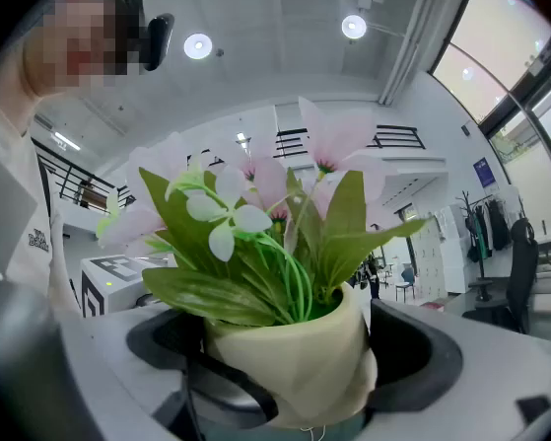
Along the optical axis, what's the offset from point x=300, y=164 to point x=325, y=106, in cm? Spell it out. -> ninety-six centimetres
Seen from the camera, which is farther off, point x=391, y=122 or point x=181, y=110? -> point x=181, y=110
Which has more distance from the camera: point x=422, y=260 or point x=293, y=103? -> point x=293, y=103
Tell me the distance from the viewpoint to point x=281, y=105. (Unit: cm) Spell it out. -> three hundred thirty-one centimetres
